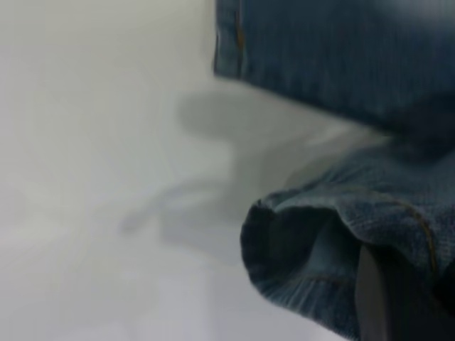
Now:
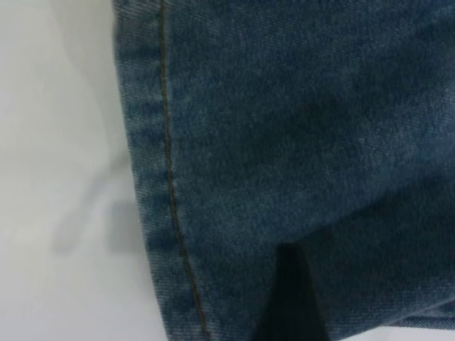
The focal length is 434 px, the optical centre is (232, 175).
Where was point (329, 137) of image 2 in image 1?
out of view
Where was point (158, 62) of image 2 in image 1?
out of view
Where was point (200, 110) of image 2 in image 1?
out of view
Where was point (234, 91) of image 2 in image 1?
out of view
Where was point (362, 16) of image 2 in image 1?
out of view
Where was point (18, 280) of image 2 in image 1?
[168, 29]
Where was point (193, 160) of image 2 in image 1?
out of view
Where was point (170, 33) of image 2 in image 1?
out of view
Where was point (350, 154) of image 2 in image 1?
out of view
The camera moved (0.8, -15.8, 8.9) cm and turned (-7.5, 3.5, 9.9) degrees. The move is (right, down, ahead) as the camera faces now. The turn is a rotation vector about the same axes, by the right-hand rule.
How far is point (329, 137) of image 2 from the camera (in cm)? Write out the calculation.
Same point in image 1: out of view, so can't triangulate
Depth by eye: about 15.3 cm
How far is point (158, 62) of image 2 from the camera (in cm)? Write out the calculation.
Same point in image 1: out of view, so can't triangulate
Depth by eye: about 15.9 cm
